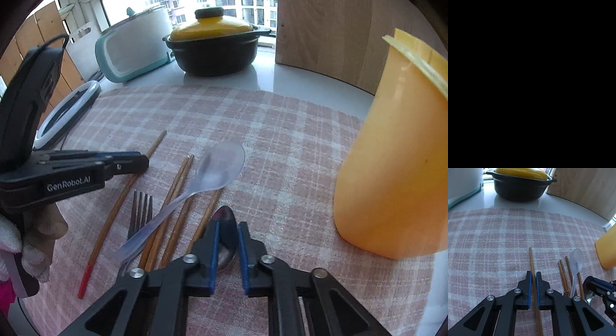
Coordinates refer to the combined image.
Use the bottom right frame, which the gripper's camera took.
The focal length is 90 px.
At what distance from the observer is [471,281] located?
100mm

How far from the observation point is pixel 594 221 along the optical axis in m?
0.29

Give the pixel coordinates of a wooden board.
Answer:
(589, 186)

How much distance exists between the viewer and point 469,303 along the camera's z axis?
0.09 meters

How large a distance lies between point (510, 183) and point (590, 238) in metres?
0.26

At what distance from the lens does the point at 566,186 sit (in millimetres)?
243

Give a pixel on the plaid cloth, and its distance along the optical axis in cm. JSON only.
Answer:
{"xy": [476, 247], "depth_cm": 12.3}

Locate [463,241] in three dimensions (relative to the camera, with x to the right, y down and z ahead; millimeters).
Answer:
(-124, -18, 119)

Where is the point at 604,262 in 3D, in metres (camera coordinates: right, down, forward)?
(0.194, 0.029, 0.172)

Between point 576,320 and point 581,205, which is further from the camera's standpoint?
point 581,205

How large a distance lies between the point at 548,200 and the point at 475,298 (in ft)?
1.03

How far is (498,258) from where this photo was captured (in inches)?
4.96

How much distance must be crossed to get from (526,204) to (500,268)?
17.5cm

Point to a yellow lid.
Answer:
(521, 171)

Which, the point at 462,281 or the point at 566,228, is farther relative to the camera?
the point at 566,228

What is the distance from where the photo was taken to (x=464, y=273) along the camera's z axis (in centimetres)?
10.0

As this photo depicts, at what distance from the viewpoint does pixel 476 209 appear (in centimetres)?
15.8

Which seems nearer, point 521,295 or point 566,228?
point 521,295

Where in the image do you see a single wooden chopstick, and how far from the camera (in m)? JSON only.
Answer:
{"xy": [531, 260], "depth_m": 0.139}

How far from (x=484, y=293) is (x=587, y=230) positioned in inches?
11.69

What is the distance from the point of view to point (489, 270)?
0.377ft
